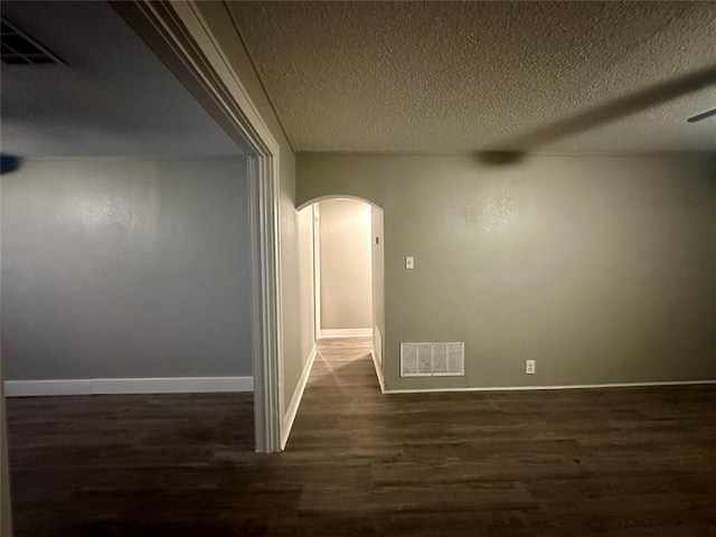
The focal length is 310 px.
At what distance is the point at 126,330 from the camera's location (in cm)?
297

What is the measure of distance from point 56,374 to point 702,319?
20.2 feet

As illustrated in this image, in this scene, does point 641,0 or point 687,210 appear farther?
point 687,210

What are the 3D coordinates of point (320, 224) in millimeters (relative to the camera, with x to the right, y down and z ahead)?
(-598, -706, 4973)

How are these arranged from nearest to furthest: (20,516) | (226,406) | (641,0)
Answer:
(641,0), (20,516), (226,406)

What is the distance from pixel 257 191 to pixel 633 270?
135 inches

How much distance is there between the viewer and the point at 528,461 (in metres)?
1.96

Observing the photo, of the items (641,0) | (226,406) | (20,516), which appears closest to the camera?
(641,0)

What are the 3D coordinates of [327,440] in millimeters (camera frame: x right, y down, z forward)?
(-219, 1222, 2217)

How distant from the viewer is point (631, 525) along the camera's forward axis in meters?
1.53

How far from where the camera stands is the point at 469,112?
6.75 ft

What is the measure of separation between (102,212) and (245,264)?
1380 mm

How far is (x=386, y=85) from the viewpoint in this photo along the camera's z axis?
1.72m

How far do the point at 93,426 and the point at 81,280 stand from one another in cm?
134

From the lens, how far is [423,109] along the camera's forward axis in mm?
2002

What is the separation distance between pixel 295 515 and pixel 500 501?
1.09 meters

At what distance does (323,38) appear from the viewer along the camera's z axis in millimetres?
1364

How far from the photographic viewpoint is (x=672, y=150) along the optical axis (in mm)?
2799

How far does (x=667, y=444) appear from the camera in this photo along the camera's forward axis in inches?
83.6

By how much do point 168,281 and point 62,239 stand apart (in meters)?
1.01

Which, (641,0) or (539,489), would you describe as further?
(539,489)

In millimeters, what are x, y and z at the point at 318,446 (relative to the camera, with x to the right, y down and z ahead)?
(-273, 1226, 2141)

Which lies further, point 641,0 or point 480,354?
point 480,354
